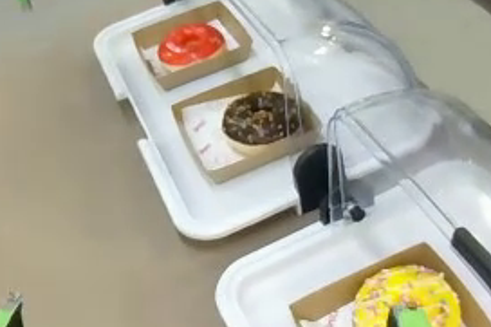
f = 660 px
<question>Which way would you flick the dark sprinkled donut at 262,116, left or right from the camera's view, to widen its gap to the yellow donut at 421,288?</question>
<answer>Left</answer>
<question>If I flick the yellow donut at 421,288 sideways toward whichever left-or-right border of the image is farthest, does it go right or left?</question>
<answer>Left</answer>
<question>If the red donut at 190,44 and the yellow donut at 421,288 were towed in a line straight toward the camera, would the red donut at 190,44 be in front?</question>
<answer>No</answer>
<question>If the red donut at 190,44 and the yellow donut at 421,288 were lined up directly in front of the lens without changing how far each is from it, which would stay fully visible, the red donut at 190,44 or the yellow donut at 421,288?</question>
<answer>The yellow donut</answer>
